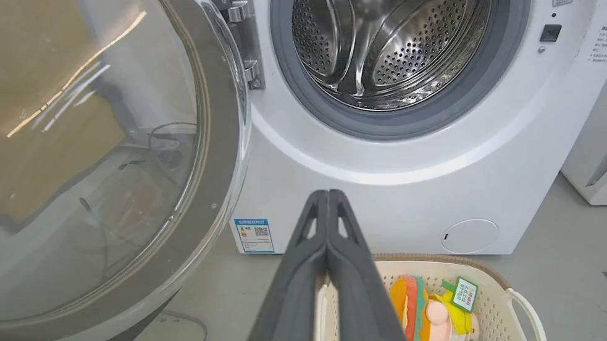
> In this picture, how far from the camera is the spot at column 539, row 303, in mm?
roughly 548 millimetres
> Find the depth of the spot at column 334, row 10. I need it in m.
roughly 0.719 metres
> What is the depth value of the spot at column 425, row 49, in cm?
roughly 71.0 centimetres
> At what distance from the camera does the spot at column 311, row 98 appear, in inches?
roughly 18.6 inches
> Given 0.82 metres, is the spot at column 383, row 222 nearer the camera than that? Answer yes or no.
yes
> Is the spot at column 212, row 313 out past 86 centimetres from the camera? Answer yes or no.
no
